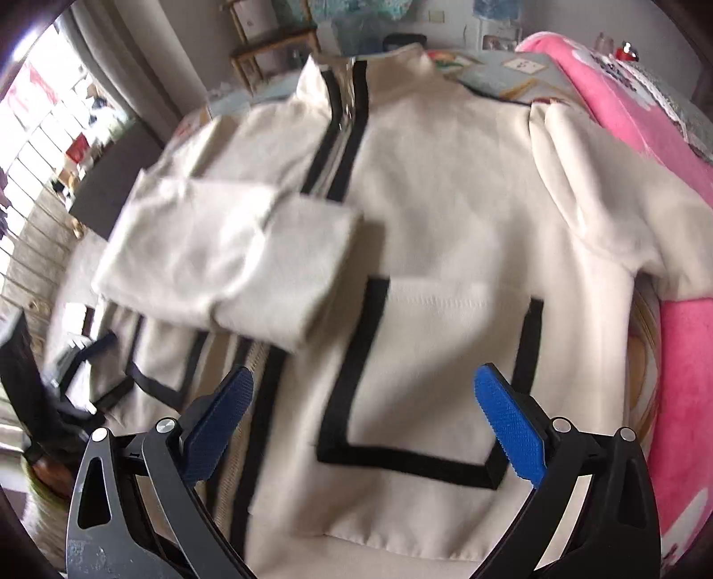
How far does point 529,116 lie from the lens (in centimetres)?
22.4

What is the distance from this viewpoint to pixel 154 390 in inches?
6.68

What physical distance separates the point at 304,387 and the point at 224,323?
0.073 m

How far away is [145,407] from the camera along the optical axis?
0.164 metres

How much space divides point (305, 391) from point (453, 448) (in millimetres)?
98

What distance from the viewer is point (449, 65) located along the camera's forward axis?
30.6cm

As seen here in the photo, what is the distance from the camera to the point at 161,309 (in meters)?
0.187

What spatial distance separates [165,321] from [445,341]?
222 mm

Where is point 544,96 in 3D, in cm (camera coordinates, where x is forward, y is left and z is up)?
(23.4, -24.1, 26.3)

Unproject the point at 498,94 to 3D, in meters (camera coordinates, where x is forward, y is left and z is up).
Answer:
(0.255, -0.176, 0.259)

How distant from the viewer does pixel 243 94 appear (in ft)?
1.212

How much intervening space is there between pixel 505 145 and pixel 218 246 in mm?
284

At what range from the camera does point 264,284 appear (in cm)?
18.0

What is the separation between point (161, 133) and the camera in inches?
37.66

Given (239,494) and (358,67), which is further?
(358,67)

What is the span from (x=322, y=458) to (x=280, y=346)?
2.99 inches

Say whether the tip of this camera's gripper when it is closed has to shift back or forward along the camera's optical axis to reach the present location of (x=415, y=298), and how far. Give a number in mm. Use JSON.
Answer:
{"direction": "forward", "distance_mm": 42}

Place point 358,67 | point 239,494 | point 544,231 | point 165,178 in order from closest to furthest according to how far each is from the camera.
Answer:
point 239,494 < point 544,231 < point 358,67 < point 165,178

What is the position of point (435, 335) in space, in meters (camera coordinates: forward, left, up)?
(0.155, -0.041, -0.025)

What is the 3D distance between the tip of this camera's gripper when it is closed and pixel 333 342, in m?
0.047

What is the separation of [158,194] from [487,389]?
0.393 meters

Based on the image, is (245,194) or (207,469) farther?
(245,194)

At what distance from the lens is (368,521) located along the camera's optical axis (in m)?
0.127

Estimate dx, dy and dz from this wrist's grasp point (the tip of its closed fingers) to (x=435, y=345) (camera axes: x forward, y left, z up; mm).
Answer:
(23, -39, 6)

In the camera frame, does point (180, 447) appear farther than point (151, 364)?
No

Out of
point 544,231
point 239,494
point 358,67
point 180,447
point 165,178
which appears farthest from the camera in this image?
point 165,178

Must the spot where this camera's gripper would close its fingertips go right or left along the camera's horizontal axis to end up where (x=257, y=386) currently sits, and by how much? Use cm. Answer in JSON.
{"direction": "left", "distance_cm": 7.4}
